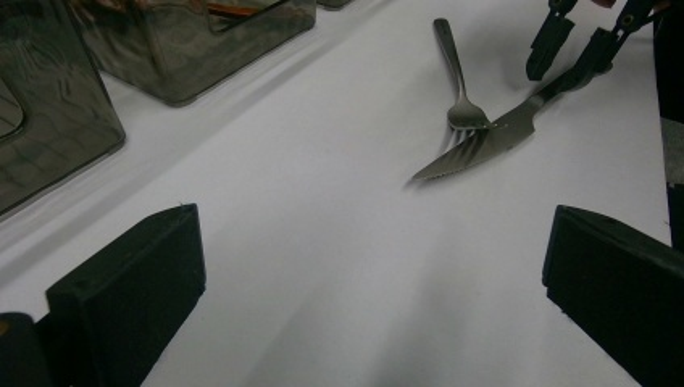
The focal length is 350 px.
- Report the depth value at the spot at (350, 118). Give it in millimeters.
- 210 millimeters.
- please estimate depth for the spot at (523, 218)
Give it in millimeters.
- 170 millimeters.
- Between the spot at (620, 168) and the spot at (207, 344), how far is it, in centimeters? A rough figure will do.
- 23 centimeters.
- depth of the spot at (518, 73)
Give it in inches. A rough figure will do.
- 10 inches.
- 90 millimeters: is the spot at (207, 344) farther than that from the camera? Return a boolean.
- True
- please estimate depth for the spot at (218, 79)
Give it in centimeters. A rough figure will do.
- 22 centimeters.
